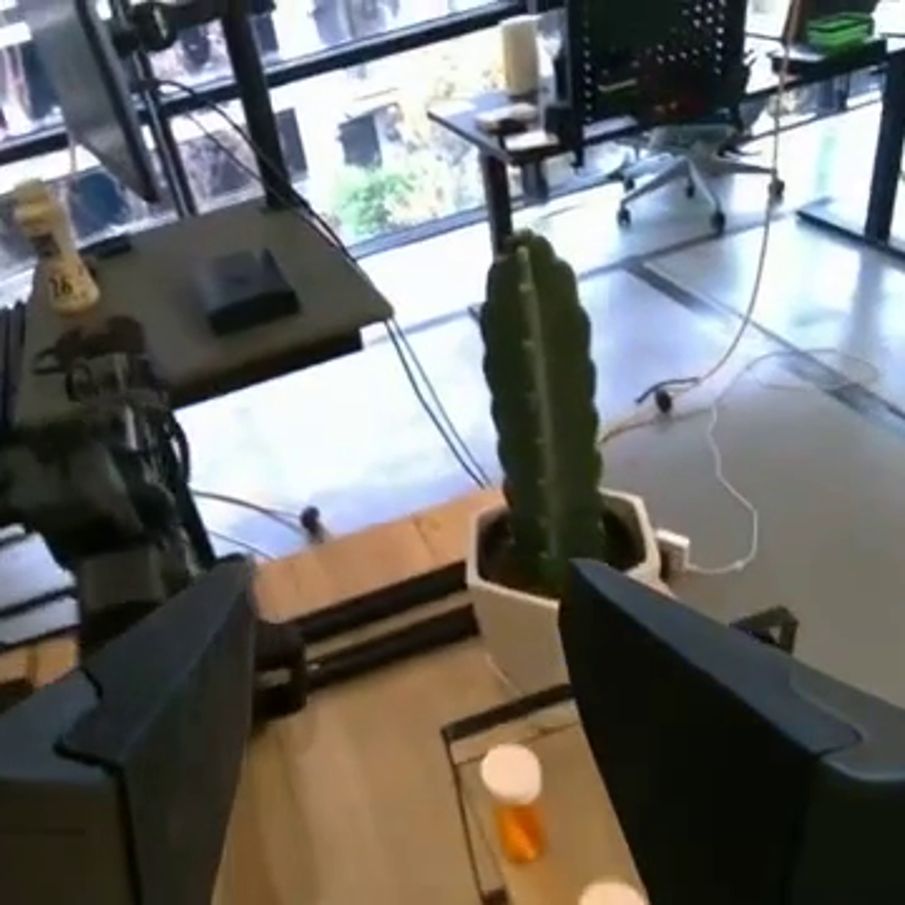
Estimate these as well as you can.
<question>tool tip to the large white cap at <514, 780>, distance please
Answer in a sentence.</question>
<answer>The large white cap at <514, 780> lies roughly 29.2 cm from the fingertips.</answer>
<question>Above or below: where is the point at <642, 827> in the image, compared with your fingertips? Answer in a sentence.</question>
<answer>In the image, the point at <642, 827> is below the fingertips.</answer>
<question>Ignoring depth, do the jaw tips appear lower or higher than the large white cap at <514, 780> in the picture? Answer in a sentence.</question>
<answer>The jaw tips are higher in the picture.</answer>
